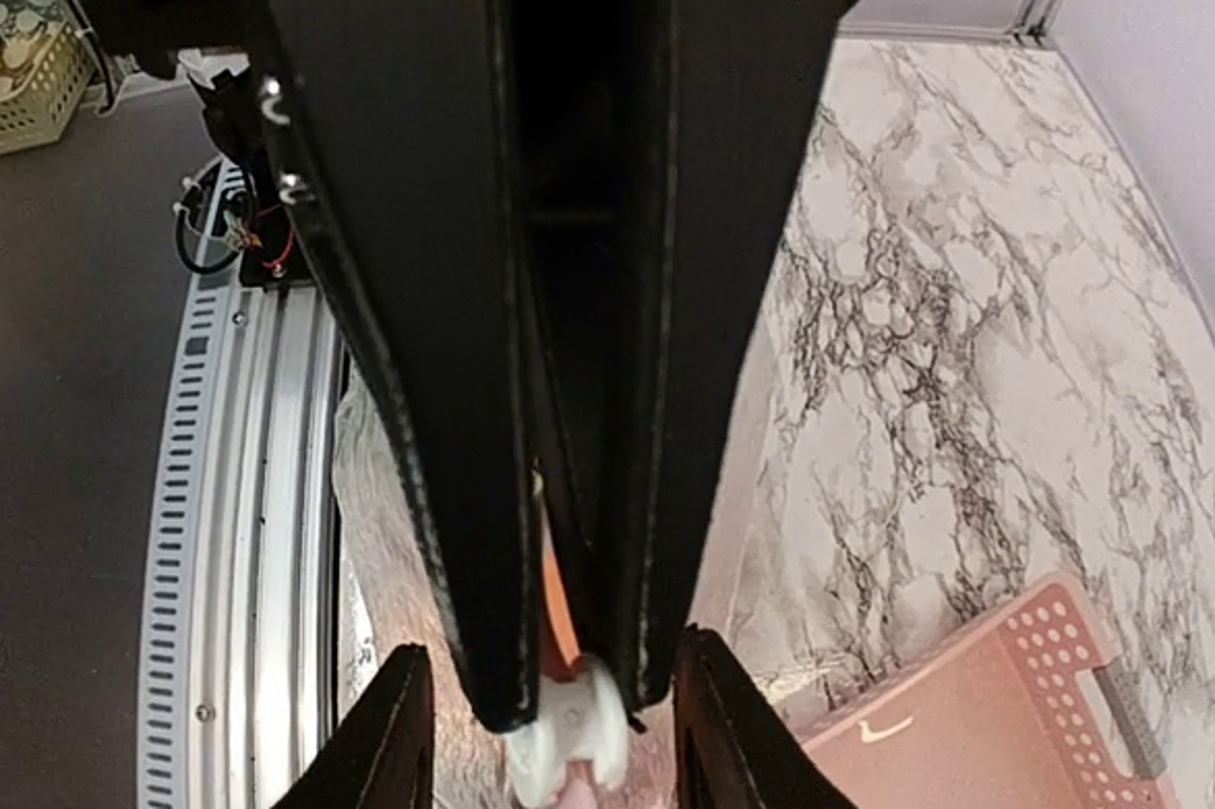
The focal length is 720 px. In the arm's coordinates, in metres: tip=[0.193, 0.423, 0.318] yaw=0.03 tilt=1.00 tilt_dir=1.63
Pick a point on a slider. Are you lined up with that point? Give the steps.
Slider: pixel (574, 745)
Spot straight below the gripper: (545, 675)
Offset right in the image ≈ 0.005 m
Offset up in the image ≈ -0.009 m
Image right, in the arm's axes = (cos(yaw), sin(yaw)) = (cos(0.03), sin(0.03)) = (1.000, 0.030)
Image up, in the arm's axes = (-sin(yaw), cos(yaw)) = (-0.030, 1.000)
Move = offset right × image right + offset up × image up = 0.005 × (1.000, 0.030) + (-0.009) × (-0.030, 1.000) = (0.005, -0.009) m
Target = tip + move = (0.193, 0.423) + (0.005, -0.009) = (0.198, 0.414) m
Distance to move = √(0.005² + (-0.009)²) = 0.010 m
Lined up (within 0.02 m)? 0.010 < 0.02, so yes
